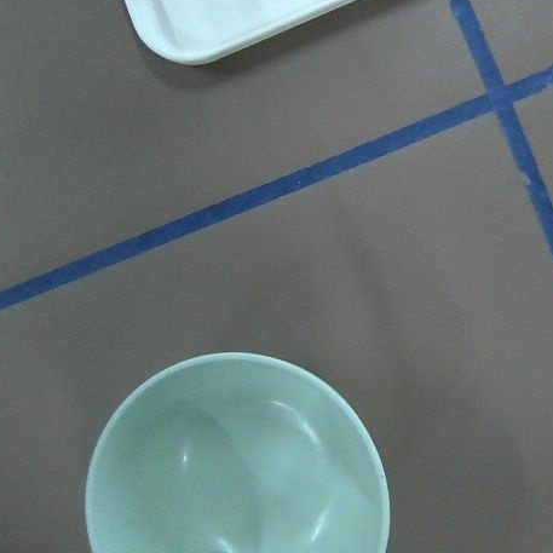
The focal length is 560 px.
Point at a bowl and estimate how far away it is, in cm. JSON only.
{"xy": [235, 453], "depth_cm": 29.1}
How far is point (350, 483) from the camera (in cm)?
27.9
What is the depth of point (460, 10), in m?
0.30
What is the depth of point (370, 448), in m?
0.25
